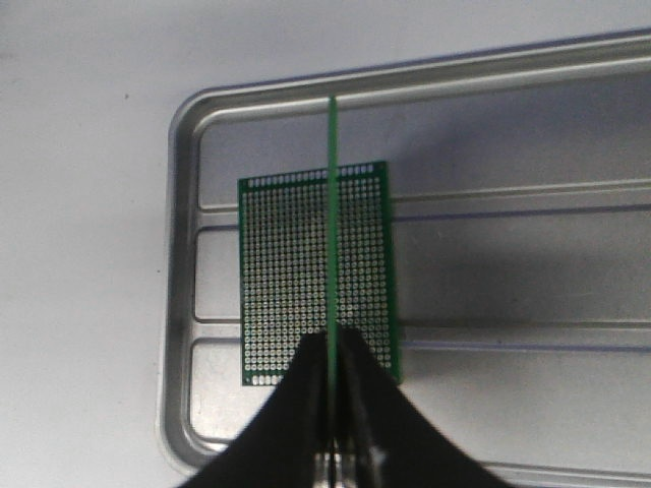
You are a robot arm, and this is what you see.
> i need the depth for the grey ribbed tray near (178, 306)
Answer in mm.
202 mm
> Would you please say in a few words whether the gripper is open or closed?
Closed on a thin green object.
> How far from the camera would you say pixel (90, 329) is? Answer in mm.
217 mm
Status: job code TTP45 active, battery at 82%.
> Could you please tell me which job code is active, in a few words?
Job code TTP45.
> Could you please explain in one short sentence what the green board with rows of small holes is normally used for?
It is normally used for mounting and soldering electronic components to build circuits.
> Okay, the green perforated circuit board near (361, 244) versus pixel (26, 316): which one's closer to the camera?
The green perforated circuit board near (361, 244)
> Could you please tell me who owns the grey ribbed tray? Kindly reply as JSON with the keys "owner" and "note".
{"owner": null, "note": "The photo can't show who owns the tray."}
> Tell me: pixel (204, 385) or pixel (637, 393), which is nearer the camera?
Pixel (637, 393)
